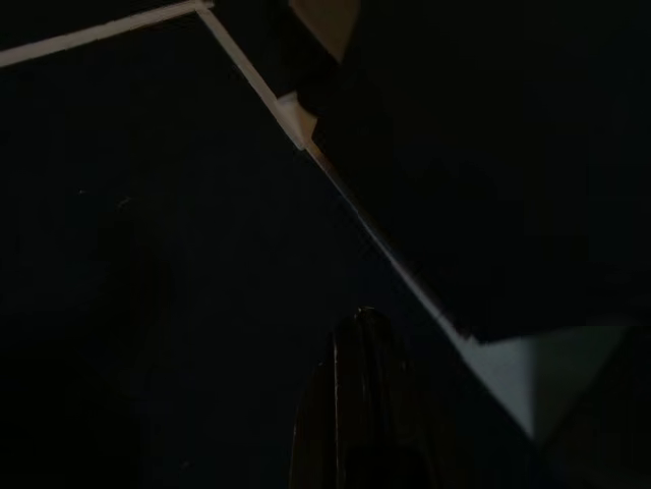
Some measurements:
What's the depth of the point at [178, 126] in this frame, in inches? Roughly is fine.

32

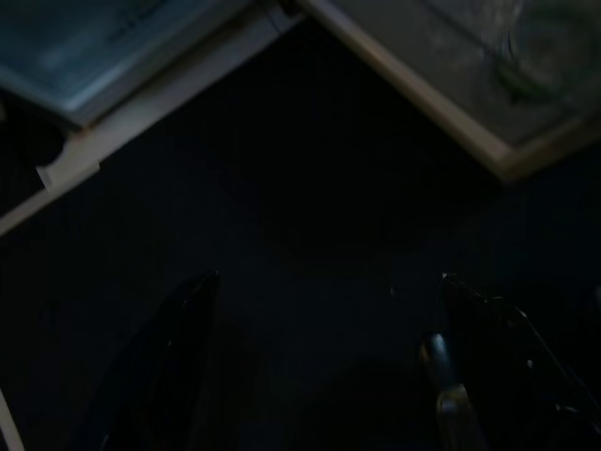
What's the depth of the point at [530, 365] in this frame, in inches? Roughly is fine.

3

